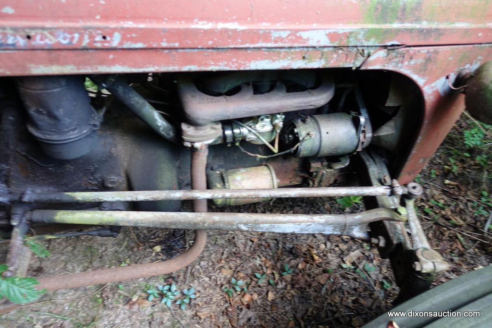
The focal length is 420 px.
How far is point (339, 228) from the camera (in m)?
1.14
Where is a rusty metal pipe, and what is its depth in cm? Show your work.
Position in the image: (203, 192)
Endpoints: (14, 199), (404, 189)
Apparent size = sqrt((404 - 14)**2 + (199 - 189)**2) = 390 px
Actual size ~ 98.8 cm
Depth = focal length * actual size / apparent size = 420 * 98.8 / 390 = 106.4 cm
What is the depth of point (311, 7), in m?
0.92
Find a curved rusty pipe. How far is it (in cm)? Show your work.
Position in the image: (150, 266)
Endpoints: (48, 290), (206, 188)
Apparent size = sqrt((206 - 48)**2 + (290 - 188)**2) = 188 px
Actual size ~ 49.8 cm
Depth = focal length * actual size / apparent size = 420 * 49.8 / 188 = 111.3 cm
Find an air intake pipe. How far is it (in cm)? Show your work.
Position in the image: (59, 115)
Endpoints: (35, 77), (85, 153)
Apparent size = sqrt((85 - 35)**2 + (153 - 77)**2) = 91 px
Actual size ~ 20.1 cm
Depth = focal length * actual size / apparent size = 420 * 20.1 / 91 = 92.8 cm
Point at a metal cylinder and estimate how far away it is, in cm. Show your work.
Position in the image: (217, 220)
Endpoints: (28, 217), (403, 220)
Apparent size = sqrt((403 - 28)**2 + (220 - 217)**2) = 375 px
Actual size ~ 96.3 cm
Depth = focal length * actual size / apparent size = 420 * 96.3 / 375 = 107.9 cm
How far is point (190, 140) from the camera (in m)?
1.07
